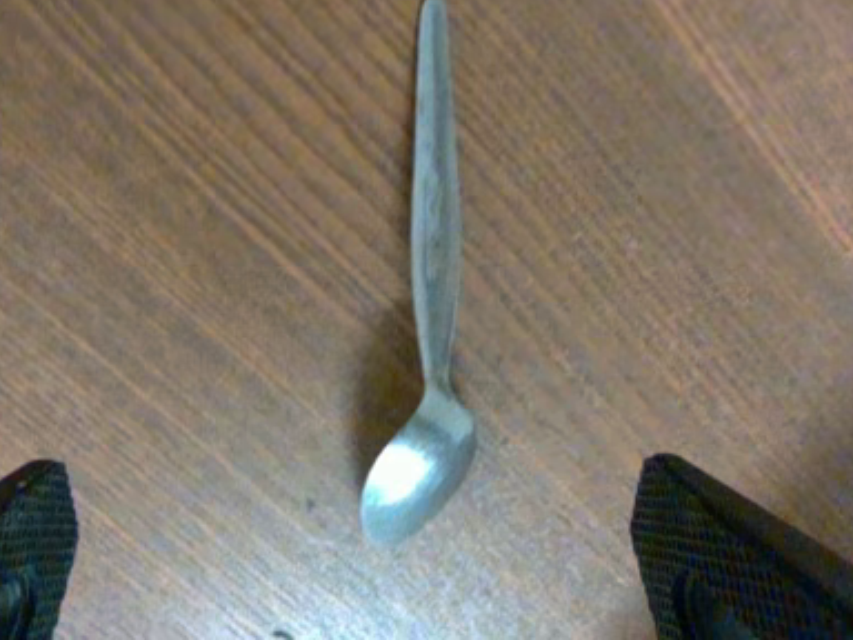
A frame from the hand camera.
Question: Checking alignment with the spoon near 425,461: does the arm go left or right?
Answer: Right

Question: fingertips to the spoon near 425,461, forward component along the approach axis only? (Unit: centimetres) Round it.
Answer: 6 centimetres

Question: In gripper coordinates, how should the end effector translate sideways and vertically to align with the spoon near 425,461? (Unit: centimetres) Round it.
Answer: 2 centimetres to the right / 5 centimetres down

